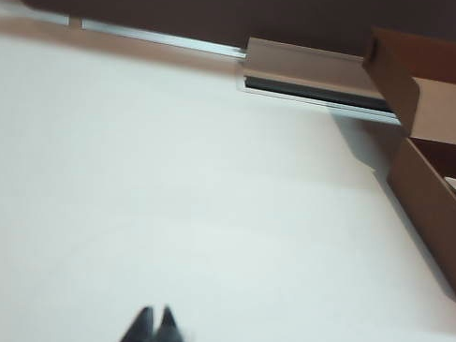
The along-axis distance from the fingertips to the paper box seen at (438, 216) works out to 277 mm.
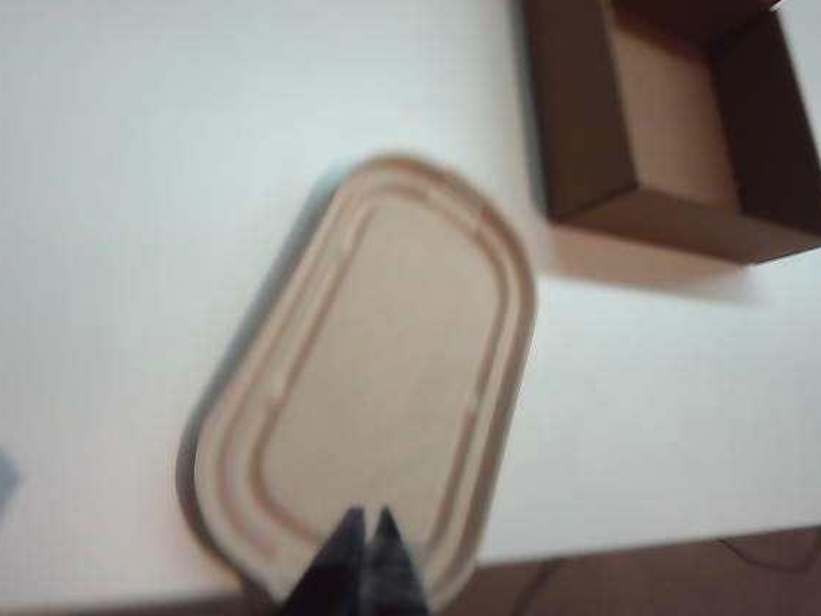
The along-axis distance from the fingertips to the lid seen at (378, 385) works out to 155 mm.
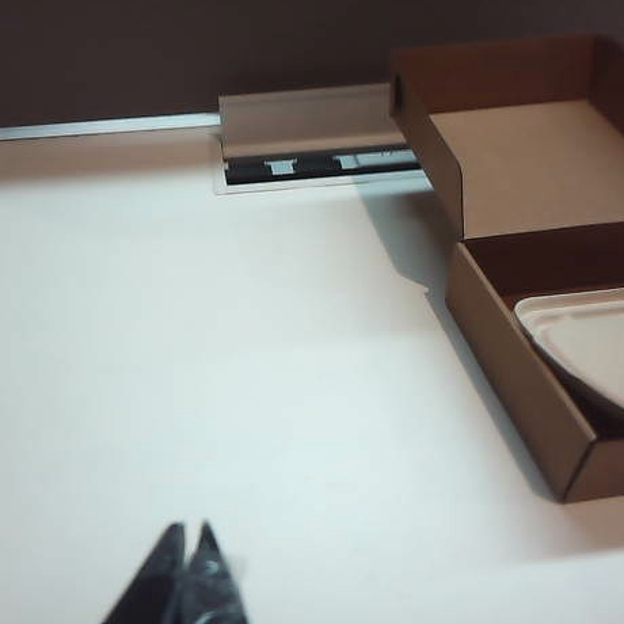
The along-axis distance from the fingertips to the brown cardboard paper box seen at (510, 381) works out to 272 mm.
